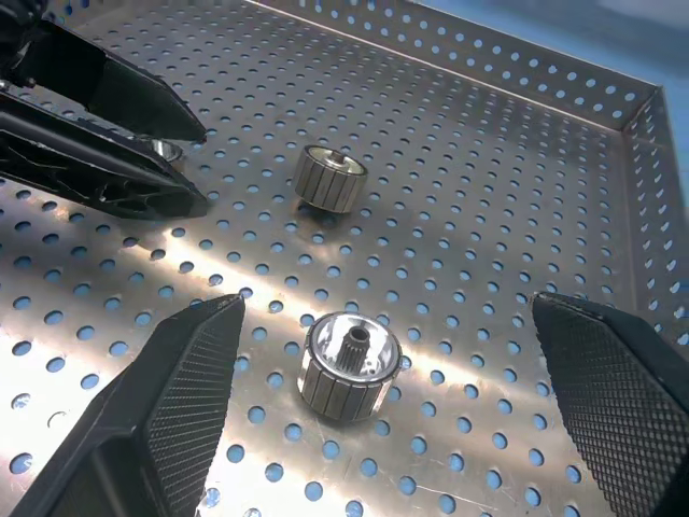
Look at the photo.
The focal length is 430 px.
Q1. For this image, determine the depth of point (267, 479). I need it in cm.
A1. Approximately 15.1cm.

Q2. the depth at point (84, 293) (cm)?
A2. Approximately 18.4cm.

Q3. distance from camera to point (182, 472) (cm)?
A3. Approximately 6.7cm.

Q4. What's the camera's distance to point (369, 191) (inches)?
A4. Approximately 10.2in.

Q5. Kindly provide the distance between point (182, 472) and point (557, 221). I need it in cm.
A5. Approximately 27.0cm.

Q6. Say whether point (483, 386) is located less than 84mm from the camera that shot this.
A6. No.

